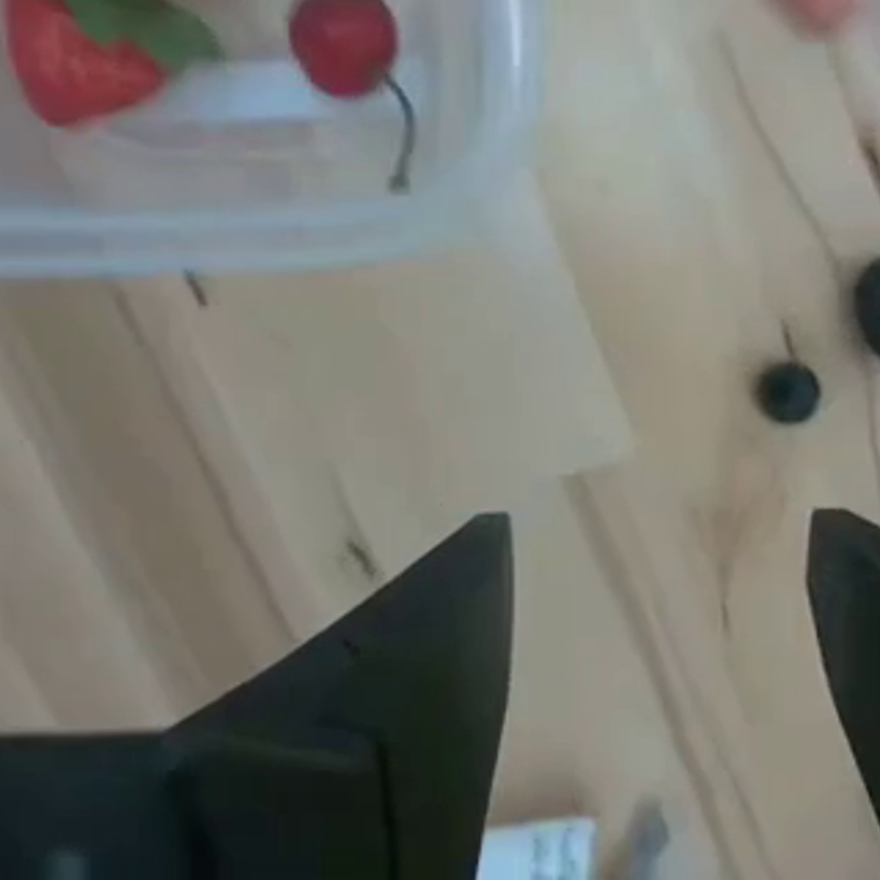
[request] Looking at the photo, should the gripper move up or down to decrease its distance from the cherry @ x=342, y=34?
[A] down [B] up
[reply] B
[request] Which side should the gripper move toward to decrease its distance from the strawberry @ x=81, y=42?
[A] left [B] right
[reply] A
[request] Measured against the cherry @ x=342, y=34, does the strawberry @ x=81, y=42 sit left or right in the frame?
[A] left [B] right
[reply] A
